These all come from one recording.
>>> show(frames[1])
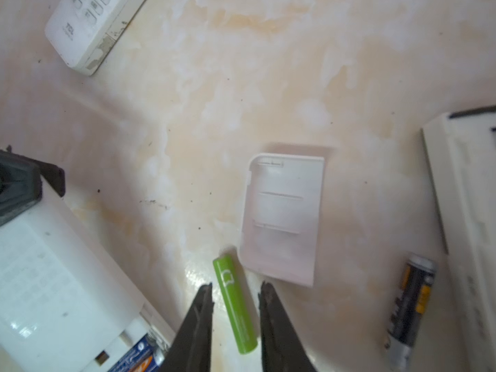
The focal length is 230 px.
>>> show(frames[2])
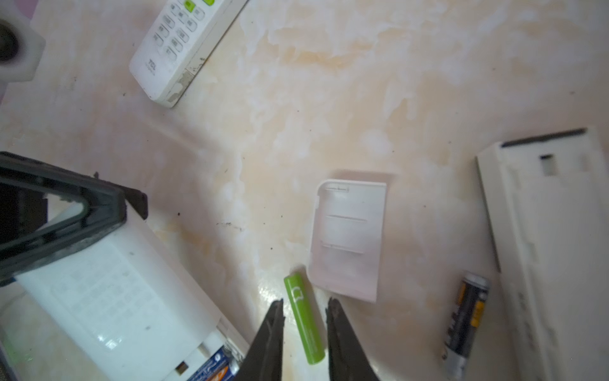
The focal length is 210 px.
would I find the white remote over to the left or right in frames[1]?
left

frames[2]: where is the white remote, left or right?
left

